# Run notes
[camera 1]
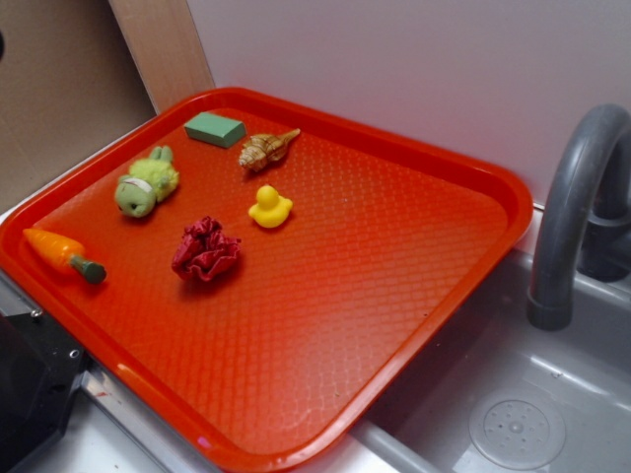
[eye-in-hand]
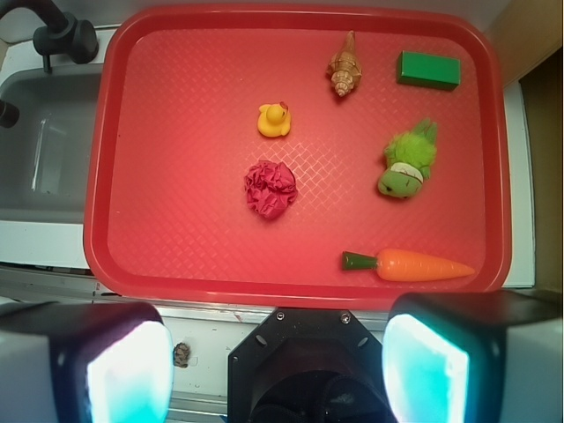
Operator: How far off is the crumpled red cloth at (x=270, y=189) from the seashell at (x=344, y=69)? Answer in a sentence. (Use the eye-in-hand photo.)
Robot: Between the seashell at (x=344, y=69) and the crumpled red cloth at (x=270, y=189), the distance is 13.5 cm.
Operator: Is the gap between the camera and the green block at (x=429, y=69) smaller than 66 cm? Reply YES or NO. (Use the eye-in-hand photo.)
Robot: YES.
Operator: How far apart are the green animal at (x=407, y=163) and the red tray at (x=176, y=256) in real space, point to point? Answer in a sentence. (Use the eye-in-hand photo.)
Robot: The 3D distance between the green animal at (x=407, y=163) and the red tray at (x=176, y=256) comes to 23.1 cm.
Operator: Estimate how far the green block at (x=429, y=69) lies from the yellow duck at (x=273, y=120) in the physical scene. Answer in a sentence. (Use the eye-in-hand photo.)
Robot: Taking depth into account, the yellow duck at (x=273, y=120) and the green block at (x=429, y=69) are 16.7 cm apart.
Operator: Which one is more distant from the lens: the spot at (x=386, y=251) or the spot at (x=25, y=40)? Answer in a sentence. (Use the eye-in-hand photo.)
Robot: Ranking the spot at (x=386, y=251) and the spot at (x=25, y=40) by depth, the farther comes out as the spot at (x=25, y=40).
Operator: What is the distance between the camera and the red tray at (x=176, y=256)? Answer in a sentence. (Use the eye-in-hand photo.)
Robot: The distance from the camera to the red tray at (x=176, y=256) is 28.1 cm.
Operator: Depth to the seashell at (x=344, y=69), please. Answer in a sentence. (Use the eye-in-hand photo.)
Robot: The estimated depth of the seashell at (x=344, y=69) from the camera is 26.9 cm.
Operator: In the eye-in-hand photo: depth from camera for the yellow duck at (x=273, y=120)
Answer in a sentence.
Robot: Along the camera's viewing axis, the yellow duck at (x=273, y=120) is 27.0 cm out.
